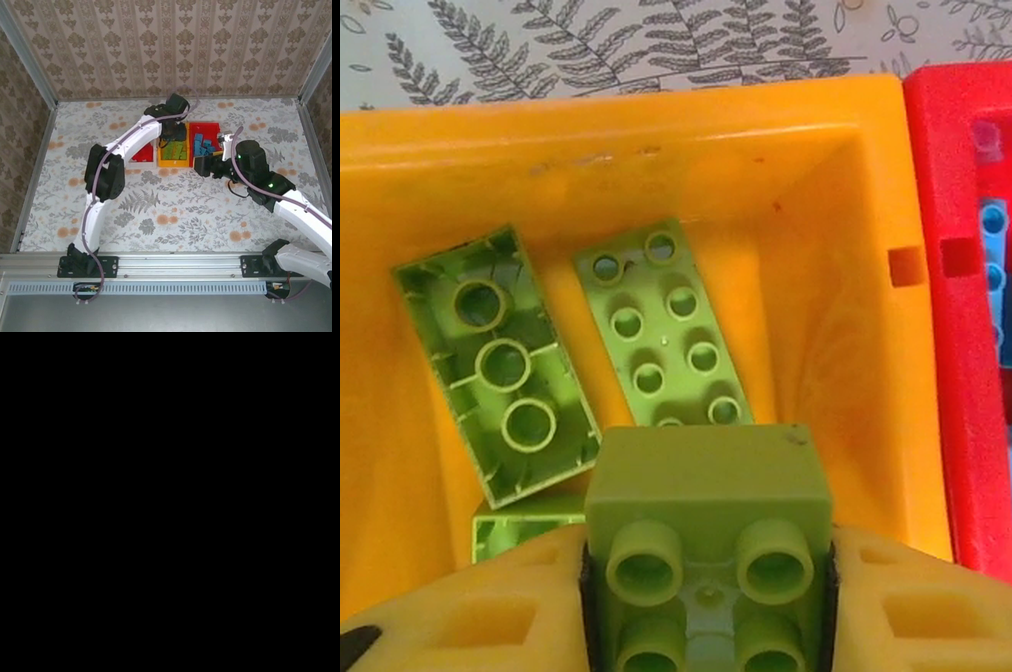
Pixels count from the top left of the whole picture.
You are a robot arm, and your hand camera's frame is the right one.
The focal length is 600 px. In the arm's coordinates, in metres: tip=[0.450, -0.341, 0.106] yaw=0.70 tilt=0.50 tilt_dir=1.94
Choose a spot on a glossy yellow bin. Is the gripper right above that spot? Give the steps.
Glossy yellow bin: pixel (340, 368)
Spot straight below the gripper: (708, 557)
Offset right in the picture ≈ -0.066 m
Offset up in the picture ≈ 0.031 m
Picture right, in the arm's axes = (cos(yaw), sin(yaw)) = (cos(0.70), sin(0.70)) = (0.765, 0.644)
Picture up, in the arm's axes = (-sin(yaw), cos(yaw)) = (-0.644, 0.765)
Move = offset right × picture right + offset up × picture up = -0.066 × (0.765, 0.644) + 0.031 × (-0.644, 0.765) = (-0.070, -0.019) m
Goal = tip + move = (0.450, -0.341) + (-0.070, -0.019) = (0.380, -0.360) m
Length of the move = √((-0.070)² + (-0.019)²) = 0.073 m
Lined up (within 0.02 m)? 0.073 ≥ 0.02, so no
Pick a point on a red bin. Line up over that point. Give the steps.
Red bin: pixel (974, 361)
Spot straight below the gripper: (708, 557)
Offset right in the picture ≈ 0.050 m
Offset up in the picture ≈ 0.030 m
Picture right, in the arm's axes = (cos(yaw), sin(yaw)) = (cos(0.70), sin(0.70)) = (0.765, 0.644)
Picture up, in the arm's axes = (-sin(yaw), cos(yaw)) = (-0.644, 0.765)
Move = offset right × picture right + offset up × picture up = 0.050 × (0.765, 0.644) + 0.030 × (-0.644, 0.765) = (0.019, 0.055) m
Goal = tip + move = (0.450, -0.341) + (0.019, 0.055) = (0.469, -0.286) m
Length of the move = √(0.019² + 0.055²) = 0.058 m
Already lined up (within 0.02 m)? 0.058 ≥ 0.02, so no
